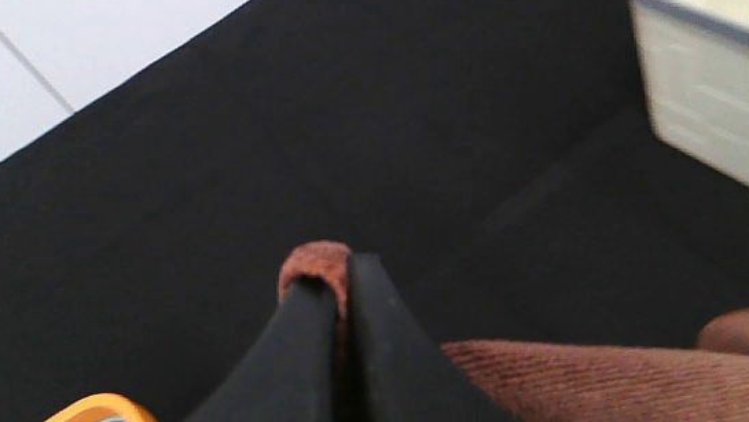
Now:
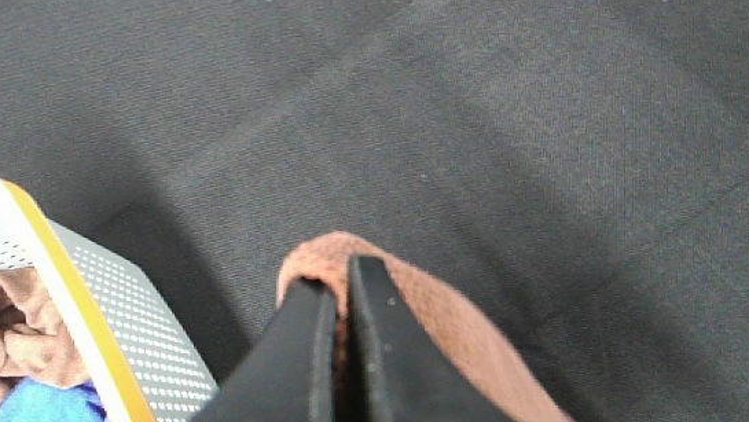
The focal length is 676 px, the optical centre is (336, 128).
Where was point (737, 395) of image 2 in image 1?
out of view
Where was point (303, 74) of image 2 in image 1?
hidden
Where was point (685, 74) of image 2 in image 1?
[733, 285]
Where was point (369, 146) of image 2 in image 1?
hidden
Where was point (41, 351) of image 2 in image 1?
out of view
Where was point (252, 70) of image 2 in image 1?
hidden
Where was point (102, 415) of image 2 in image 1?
out of view
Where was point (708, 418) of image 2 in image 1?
out of view
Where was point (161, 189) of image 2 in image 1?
hidden
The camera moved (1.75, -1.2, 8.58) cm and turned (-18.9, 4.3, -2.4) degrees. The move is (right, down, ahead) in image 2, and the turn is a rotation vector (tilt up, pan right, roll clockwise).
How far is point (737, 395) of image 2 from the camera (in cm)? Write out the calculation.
Same point in image 1: out of view, so can't triangulate
Depth by eye: about 45.0 cm
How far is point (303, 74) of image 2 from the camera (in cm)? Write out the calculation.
Same point in image 1: hidden, so can't triangulate
Depth by eye: about 63.7 cm
